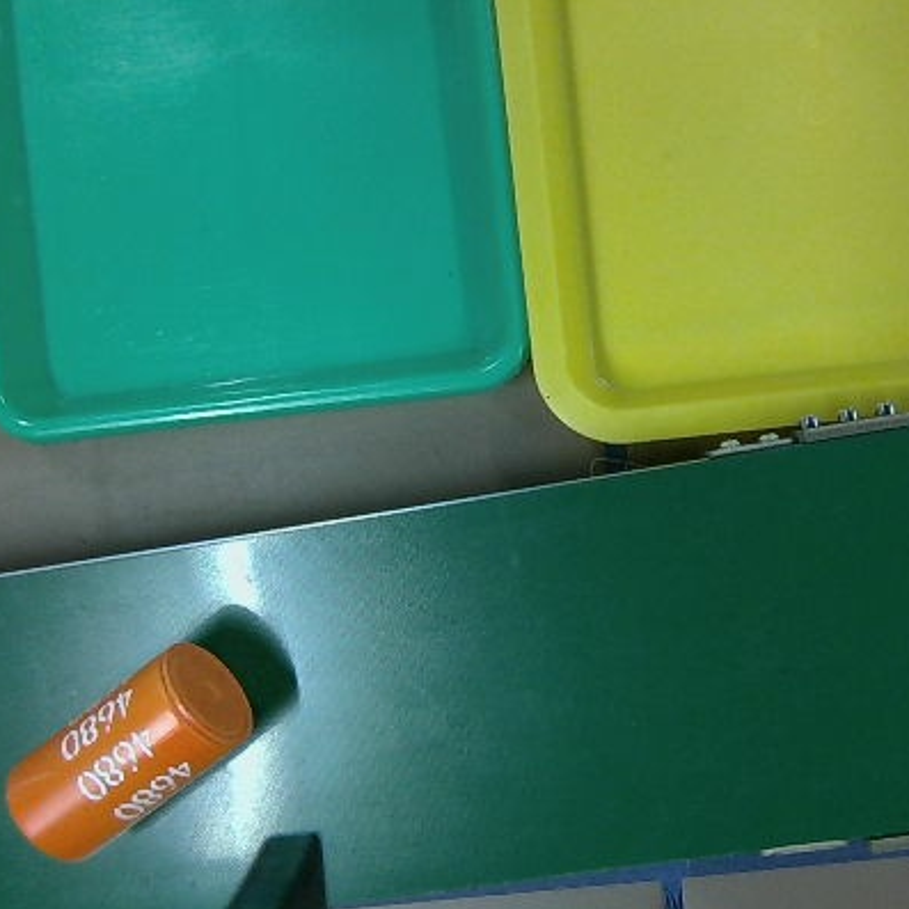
grip width for the plain orange cylinder at (179, 715):
4.7 cm
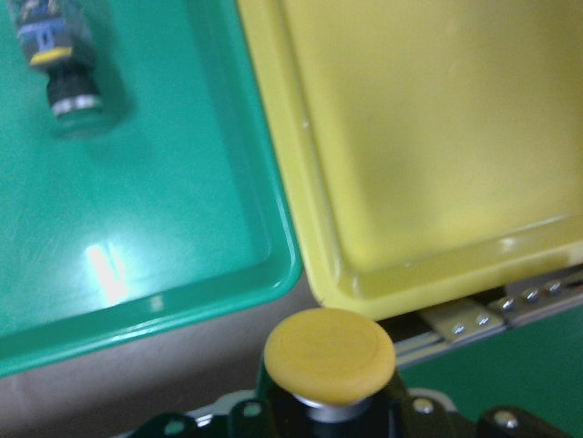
grip width for the yellow-capped button at (331, 356):
3.7 cm
